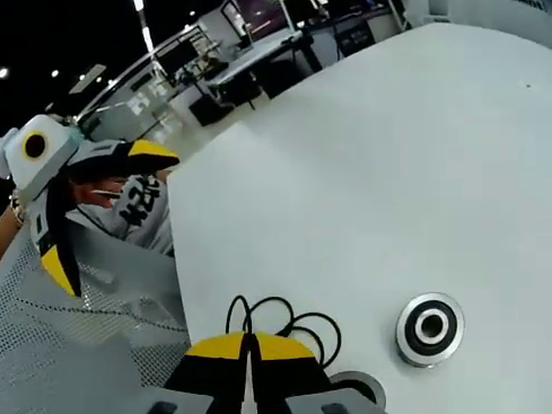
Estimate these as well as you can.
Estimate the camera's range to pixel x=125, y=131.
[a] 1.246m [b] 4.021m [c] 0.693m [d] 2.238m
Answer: [b]
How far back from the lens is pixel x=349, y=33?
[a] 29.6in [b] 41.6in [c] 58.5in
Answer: [c]
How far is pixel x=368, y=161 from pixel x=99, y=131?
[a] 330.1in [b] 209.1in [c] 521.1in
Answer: [b]
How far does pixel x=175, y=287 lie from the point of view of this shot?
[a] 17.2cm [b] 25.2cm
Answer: [b]
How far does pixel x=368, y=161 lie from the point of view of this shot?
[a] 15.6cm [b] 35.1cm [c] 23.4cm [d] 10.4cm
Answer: [c]
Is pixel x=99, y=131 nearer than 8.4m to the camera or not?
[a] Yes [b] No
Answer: [a]
